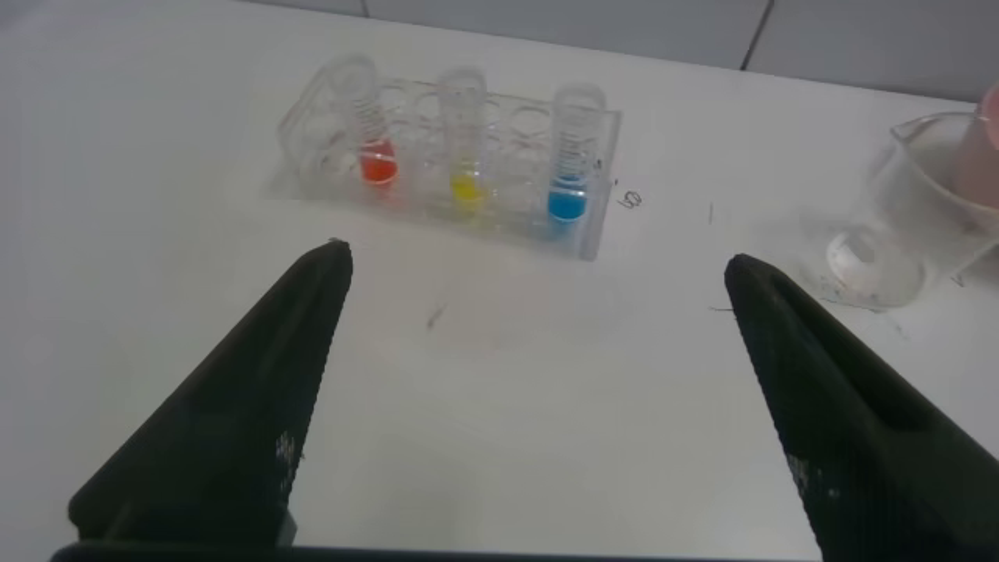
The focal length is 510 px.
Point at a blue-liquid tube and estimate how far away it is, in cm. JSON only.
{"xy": [581, 102], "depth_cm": 29.4}
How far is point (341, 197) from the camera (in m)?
0.417
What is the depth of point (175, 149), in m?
0.456
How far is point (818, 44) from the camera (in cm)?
44.9
